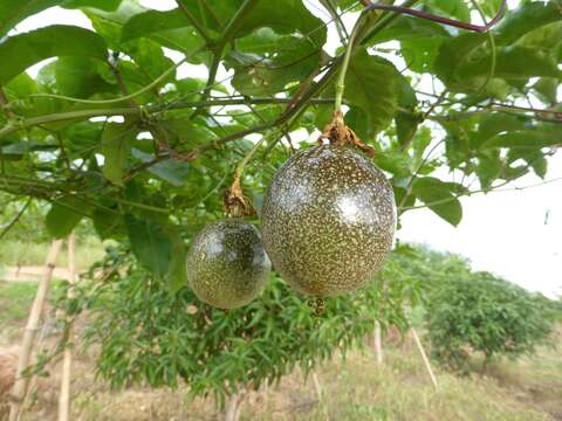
**I'd like to know the width of the small passion fruit located at (328,220).**
~6.4 centimeters

**Guess the length of the vine stem located at (345,68).**
~4.8 centimeters

**Pick the nearer of the vine stem located at (345,68) and the green leaf located at (273,68).**
the vine stem

